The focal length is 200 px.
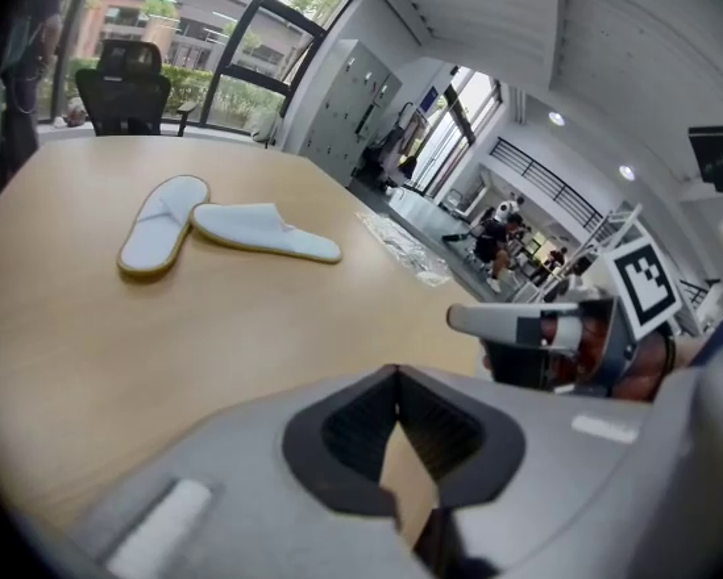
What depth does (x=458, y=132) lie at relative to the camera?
4192 millimetres

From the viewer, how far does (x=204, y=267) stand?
21.8 cm

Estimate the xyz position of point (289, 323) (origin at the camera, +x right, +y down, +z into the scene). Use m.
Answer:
(-0.086, 0.040, 0.231)

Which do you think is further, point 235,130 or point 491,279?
point 491,279

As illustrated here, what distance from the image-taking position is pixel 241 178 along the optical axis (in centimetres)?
40.2

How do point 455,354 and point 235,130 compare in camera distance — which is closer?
point 455,354

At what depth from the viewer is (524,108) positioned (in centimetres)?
358.2

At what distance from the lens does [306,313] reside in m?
0.252

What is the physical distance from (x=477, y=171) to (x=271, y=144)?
23.509 feet

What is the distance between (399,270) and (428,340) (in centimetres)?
18.2

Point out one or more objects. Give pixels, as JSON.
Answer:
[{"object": "crumpled clear plastic bag", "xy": [406, 246]}]

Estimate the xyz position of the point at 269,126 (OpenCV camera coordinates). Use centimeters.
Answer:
(-110.5, -179.4, 173.5)

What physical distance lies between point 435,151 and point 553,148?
15.703 feet

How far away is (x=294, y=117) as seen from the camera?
1.752 metres

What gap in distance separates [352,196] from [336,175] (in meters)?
2.093

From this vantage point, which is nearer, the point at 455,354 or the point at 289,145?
the point at 455,354

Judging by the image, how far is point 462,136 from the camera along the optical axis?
4.406 m

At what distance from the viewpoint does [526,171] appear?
4816mm
